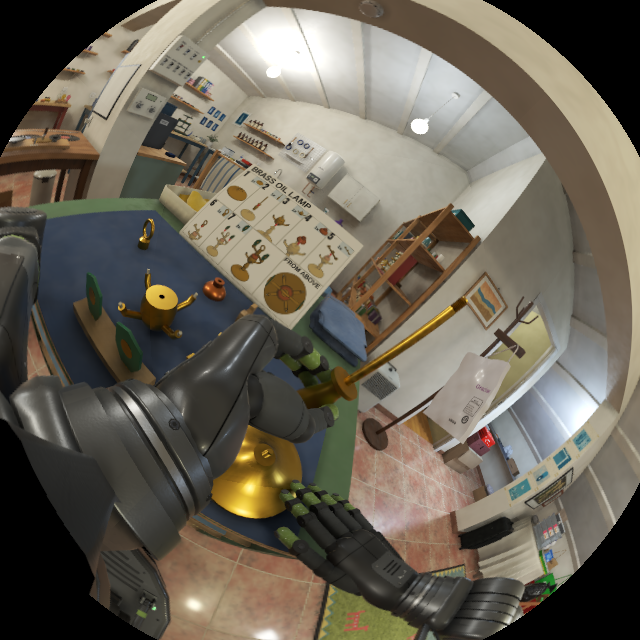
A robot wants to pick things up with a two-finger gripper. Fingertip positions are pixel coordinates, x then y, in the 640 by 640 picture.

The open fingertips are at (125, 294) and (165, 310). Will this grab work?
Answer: No

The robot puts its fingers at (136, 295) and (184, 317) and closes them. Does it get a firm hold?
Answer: Yes

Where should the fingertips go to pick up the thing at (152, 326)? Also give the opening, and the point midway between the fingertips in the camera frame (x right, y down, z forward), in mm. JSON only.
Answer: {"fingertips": [[133, 302], [180, 328]], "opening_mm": 86, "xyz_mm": [-234, -7, 248]}

